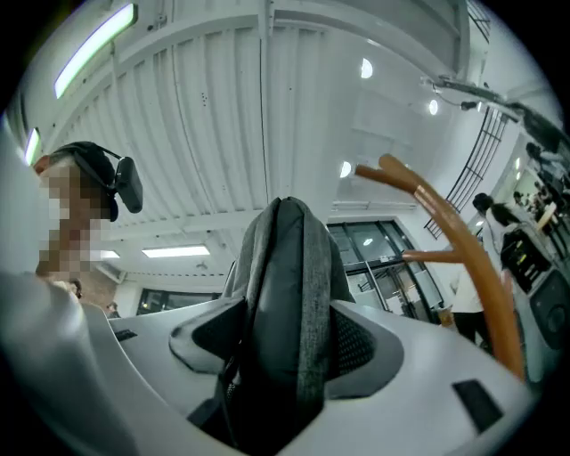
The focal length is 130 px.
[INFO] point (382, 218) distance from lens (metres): 4.6
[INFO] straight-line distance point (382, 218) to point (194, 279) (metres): 6.6
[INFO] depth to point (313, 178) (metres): 1.3
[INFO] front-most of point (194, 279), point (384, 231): point (194, 279)
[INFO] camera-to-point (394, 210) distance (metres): 4.7
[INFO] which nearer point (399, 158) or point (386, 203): point (399, 158)
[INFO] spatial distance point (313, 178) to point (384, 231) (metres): 4.7
